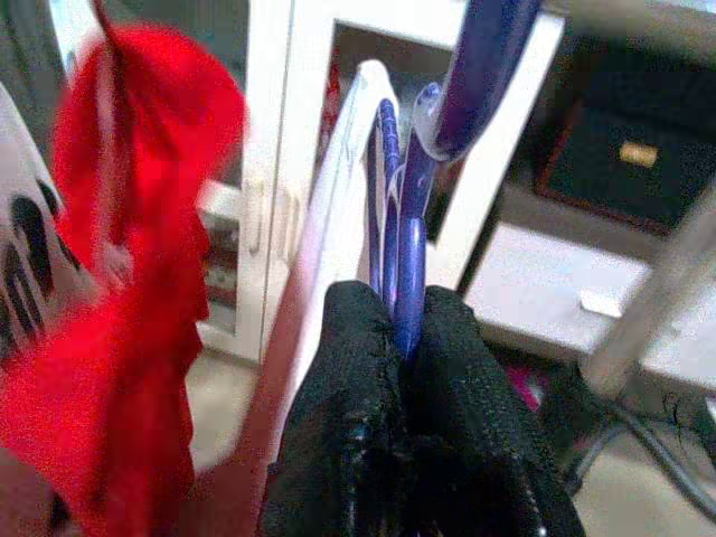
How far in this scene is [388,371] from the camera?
2.61 inches

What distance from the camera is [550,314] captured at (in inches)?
28.60

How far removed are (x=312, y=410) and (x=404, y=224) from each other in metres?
0.036

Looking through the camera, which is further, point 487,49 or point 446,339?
point 446,339

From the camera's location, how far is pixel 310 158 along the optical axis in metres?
0.732

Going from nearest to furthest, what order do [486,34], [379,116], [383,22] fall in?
[486,34]
[379,116]
[383,22]

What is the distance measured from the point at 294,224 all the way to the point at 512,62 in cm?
77.9

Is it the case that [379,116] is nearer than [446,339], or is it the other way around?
[446,339]

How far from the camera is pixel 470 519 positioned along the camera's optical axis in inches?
2.18

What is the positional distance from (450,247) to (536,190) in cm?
15.7

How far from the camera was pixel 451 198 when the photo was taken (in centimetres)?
69.0

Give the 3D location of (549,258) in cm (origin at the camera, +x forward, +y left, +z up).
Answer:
(65.9, -27.5, 0.7)

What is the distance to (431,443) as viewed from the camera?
6.1 cm

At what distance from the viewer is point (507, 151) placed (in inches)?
25.36

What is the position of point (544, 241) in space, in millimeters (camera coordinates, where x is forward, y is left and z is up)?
(642, -260, 33)

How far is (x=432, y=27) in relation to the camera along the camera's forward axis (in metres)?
0.566

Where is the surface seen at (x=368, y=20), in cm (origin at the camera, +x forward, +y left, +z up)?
(58.0, -0.9, 31.4)

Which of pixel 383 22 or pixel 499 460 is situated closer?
pixel 499 460

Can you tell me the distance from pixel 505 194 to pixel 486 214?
0.133ft

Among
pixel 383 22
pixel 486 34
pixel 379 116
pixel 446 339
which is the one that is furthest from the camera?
pixel 383 22

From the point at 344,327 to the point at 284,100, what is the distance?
65.9cm

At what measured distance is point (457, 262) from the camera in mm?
751
